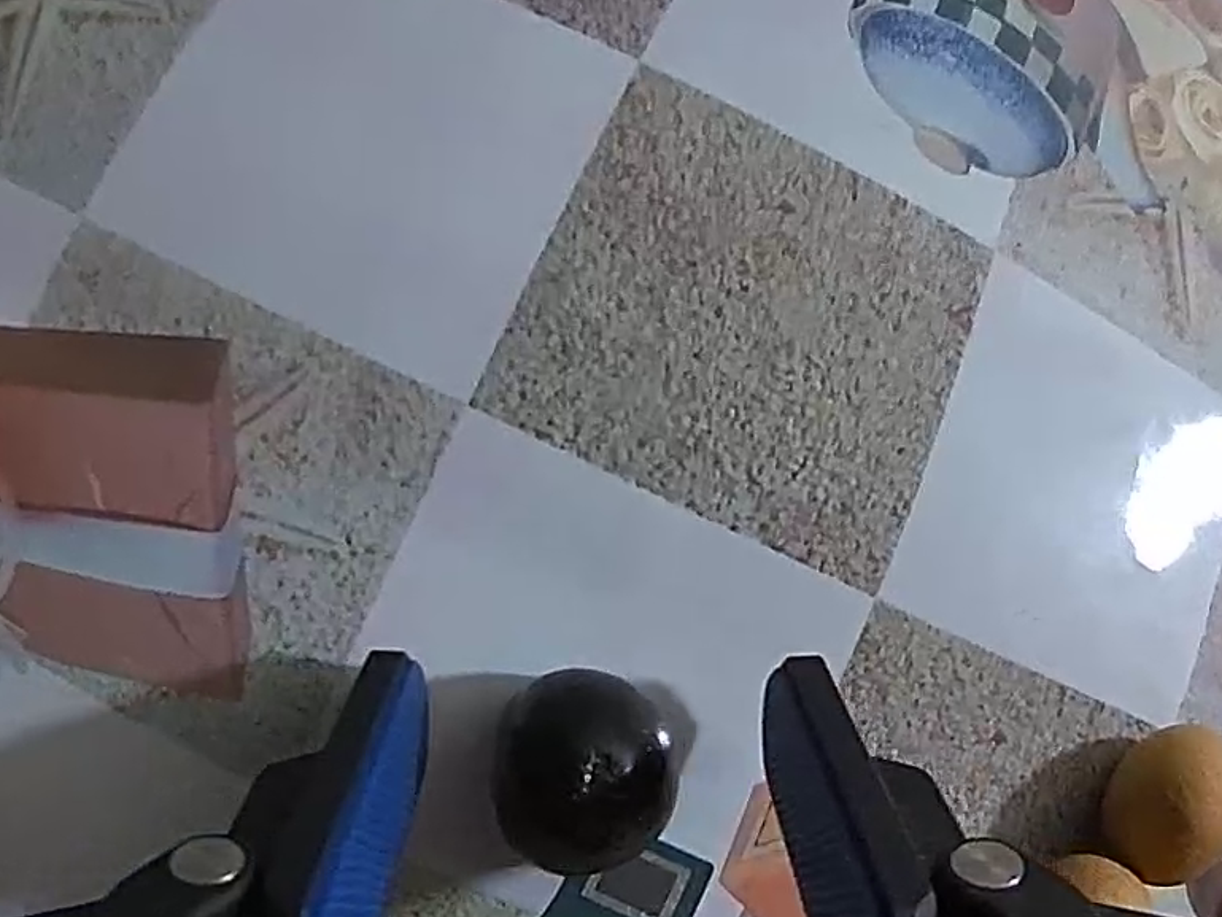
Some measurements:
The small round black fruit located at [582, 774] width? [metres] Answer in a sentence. In reality, the small round black fruit located at [582, 774] is 0.022 metres wide.
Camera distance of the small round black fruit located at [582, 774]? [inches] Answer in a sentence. Looking through the camera, the small round black fruit located at [582, 774] is about 4.2 inches away.
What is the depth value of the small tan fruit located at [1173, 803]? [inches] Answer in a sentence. From the viewpoint of this photo, the small tan fruit located at [1173, 803] is 4.8 inches away.
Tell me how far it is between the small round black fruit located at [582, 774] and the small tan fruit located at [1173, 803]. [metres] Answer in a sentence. The small round black fruit located at [582, 774] and the small tan fruit located at [1173, 803] sit about 0.092 metres from each other.
